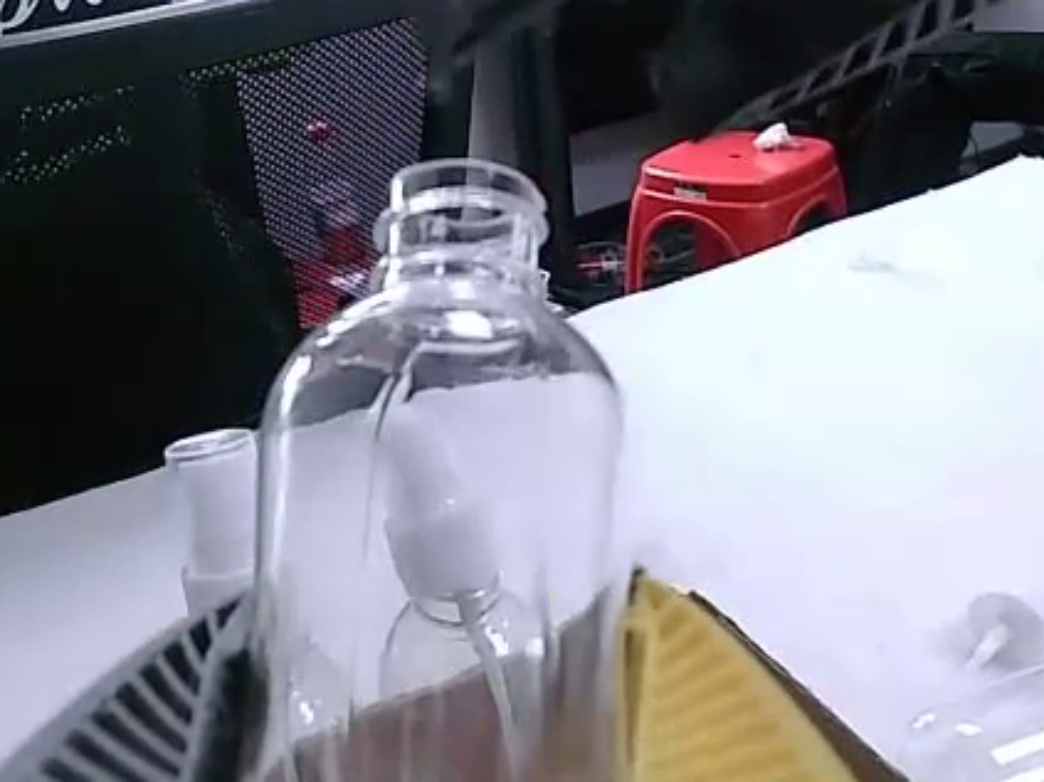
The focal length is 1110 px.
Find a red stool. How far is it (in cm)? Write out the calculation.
Pixel: (746, 198)
Edge pixels: (631, 226), (835, 160)
Apparent span = √((835 − 631)² + (226 − 160)²) = 214 px
Physical span ≈ 34.0 cm
Distance = focal length × physical span ÷ apparent span = 1110 × 34.0 ÷ 214 = 176.4 cm
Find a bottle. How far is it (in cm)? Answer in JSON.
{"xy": [455, 652], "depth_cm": 10.8}
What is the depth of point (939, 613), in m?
0.365
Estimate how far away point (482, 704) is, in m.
0.108
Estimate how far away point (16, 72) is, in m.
0.513
